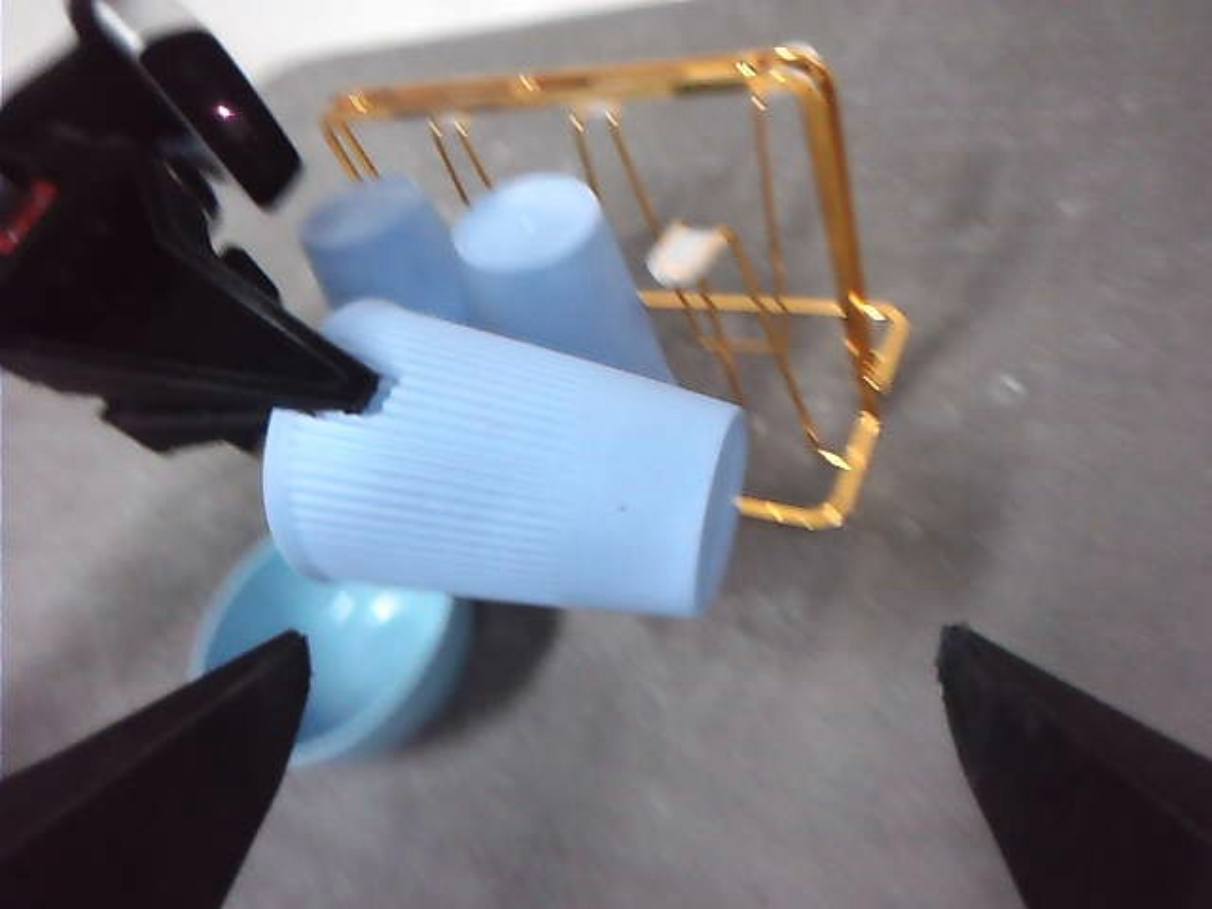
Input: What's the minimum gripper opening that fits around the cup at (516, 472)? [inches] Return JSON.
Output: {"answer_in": 2.7}
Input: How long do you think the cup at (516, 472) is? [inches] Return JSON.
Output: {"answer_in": 4.7}
